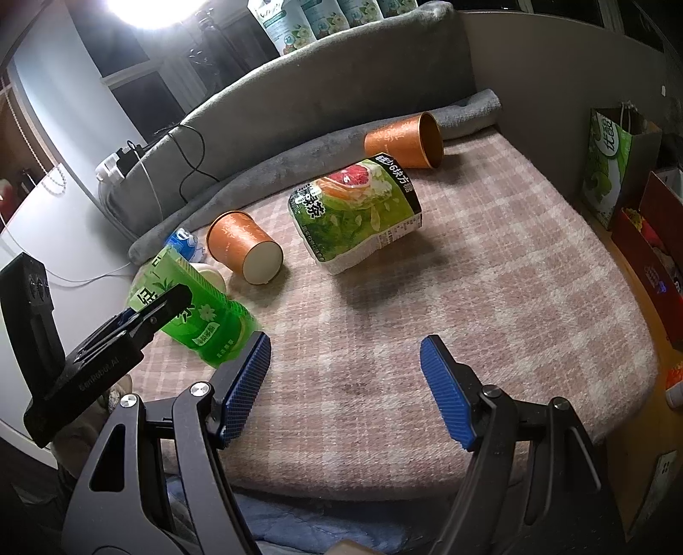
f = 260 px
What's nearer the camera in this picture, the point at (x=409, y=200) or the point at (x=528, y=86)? the point at (x=409, y=200)
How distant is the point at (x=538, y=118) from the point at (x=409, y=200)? 388 millimetres
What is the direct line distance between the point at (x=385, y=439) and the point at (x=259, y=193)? 398 millimetres
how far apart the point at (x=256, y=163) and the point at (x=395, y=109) 250 millimetres
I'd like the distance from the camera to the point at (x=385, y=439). 144 millimetres
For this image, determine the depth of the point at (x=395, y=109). 346 millimetres
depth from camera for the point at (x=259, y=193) 415 millimetres
